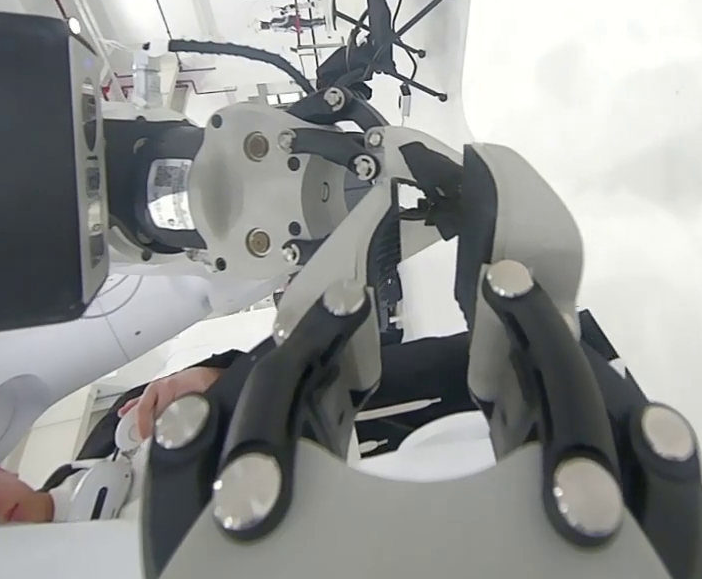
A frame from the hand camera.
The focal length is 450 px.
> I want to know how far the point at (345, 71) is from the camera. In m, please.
2.366 m.
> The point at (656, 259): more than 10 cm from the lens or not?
Yes.
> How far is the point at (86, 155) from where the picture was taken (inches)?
4.2 in.
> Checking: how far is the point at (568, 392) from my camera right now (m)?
0.070 m.
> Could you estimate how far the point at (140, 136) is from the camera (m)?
0.189 m.
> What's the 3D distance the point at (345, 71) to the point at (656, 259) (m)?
2.463 m.
